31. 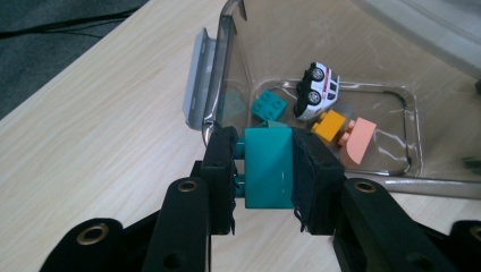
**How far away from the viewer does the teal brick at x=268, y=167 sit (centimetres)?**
That's 9.7 cm.

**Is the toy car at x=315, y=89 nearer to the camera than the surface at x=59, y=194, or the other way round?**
Looks like the toy car at x=315, y=89.

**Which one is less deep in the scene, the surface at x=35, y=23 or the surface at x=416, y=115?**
The surface at x=416, y=115 is closer to the camera.

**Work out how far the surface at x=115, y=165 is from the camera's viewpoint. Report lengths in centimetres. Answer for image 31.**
31.4 cm.

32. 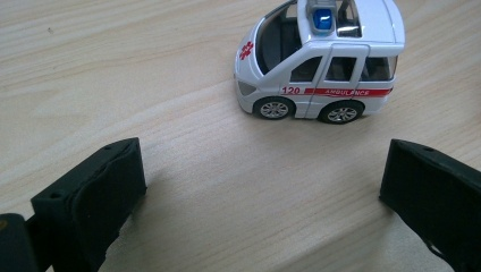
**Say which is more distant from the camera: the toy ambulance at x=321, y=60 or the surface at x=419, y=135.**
The more distant is the surface at x=419, y=135.

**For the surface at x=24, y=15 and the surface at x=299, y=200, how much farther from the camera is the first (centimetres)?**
Estimated 4.8 cm.

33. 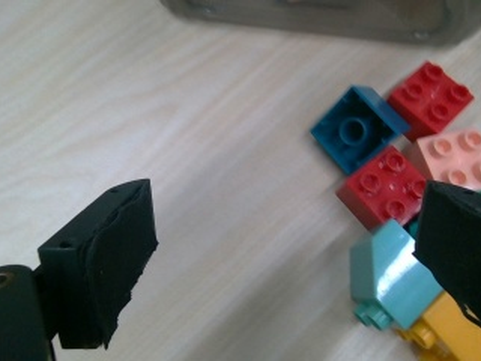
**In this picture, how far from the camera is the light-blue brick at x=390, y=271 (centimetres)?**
I'd say 12.4 cm.

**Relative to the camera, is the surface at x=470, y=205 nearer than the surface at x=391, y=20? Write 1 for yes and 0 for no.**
1

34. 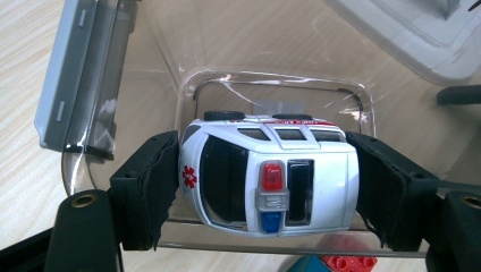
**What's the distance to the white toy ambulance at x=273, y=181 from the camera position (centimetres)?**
Its depth is about 7.4 cm.

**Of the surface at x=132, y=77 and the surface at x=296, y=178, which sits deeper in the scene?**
The surface at x=132, y=77, by depth.

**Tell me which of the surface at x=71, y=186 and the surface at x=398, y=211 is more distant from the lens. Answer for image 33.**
That would be the surface at x=71, y=186.

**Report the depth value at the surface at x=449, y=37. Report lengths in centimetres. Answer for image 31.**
It's 30.6 cm away.

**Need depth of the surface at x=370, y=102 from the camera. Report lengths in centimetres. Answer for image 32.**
Close to 9.6 cm.

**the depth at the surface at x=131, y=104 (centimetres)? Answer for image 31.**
Depth: 33.8 cm.

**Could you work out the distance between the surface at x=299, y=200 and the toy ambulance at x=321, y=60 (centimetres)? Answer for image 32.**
The distance is about 5.2 cm.

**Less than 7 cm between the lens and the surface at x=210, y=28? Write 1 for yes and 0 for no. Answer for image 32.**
0

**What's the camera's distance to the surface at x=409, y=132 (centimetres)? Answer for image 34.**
Its depth is about 25.7 cm.

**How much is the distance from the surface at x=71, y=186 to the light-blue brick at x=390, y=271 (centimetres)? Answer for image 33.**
About 15.7 cm.

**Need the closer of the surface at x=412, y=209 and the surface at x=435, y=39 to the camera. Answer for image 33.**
The surface at x=412, y=209 is closer to the camera.

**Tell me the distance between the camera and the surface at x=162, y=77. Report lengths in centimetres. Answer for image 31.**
About 34.5 cm.

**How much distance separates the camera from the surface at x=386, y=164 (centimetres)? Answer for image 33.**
About 14.7 cm.

